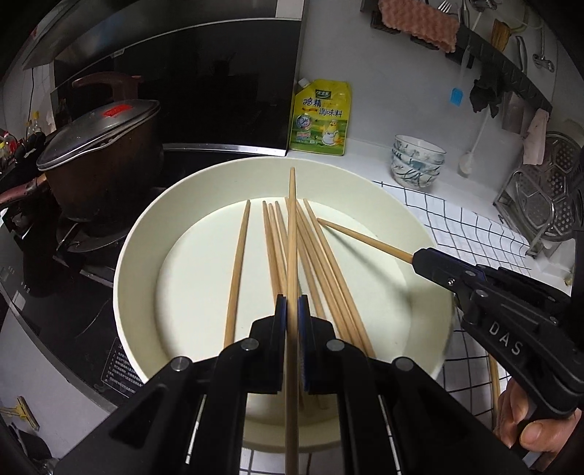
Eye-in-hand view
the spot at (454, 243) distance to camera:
32.6 cm
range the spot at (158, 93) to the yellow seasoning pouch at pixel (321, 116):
38.6 cm
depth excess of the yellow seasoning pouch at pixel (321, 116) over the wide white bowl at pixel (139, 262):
27.1 cm
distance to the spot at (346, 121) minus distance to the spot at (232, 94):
7.0 cm
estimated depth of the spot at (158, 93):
35.8 cm
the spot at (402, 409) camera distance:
4.8 cm
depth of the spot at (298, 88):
40.3 cm
